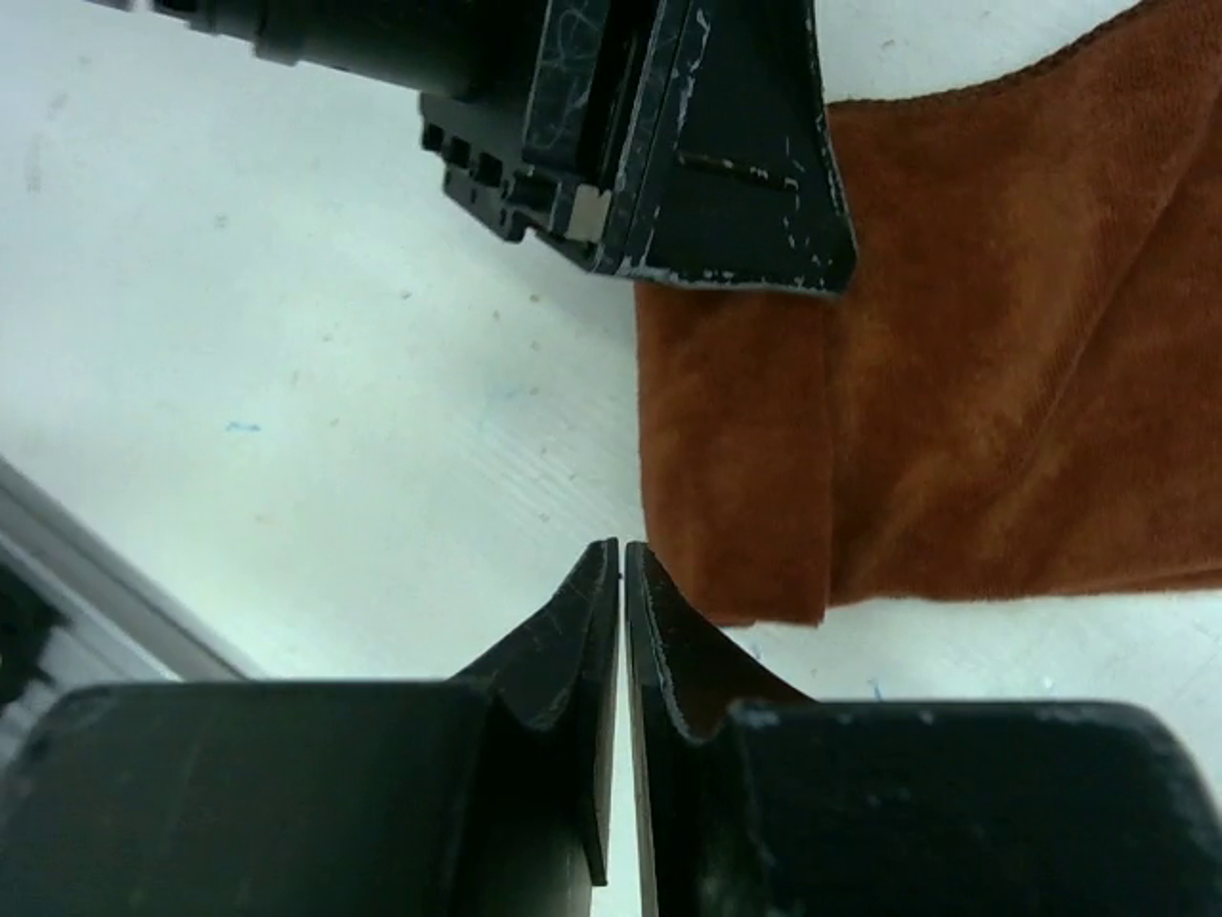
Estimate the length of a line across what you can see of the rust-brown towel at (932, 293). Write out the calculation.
True size ≈ 14.7 cm
Edge pixels: (928, 98), (940, 598)
Apparent size = √((940 - 928)² + (598 - 98)²) = 500 px
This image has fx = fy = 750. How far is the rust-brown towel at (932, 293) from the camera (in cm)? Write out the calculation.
Distance from the camera = focal length · true size / apparent size = 750 · 14.7 / 500 = 22.1 cm
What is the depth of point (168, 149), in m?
0.293
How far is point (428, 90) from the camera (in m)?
0.139
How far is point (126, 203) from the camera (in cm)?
30.1
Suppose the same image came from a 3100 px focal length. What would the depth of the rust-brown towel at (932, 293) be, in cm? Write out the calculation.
Distance from the camera = focal length · true size / apparent size = 3100 · 14.7 / 500 = 91.1 cm
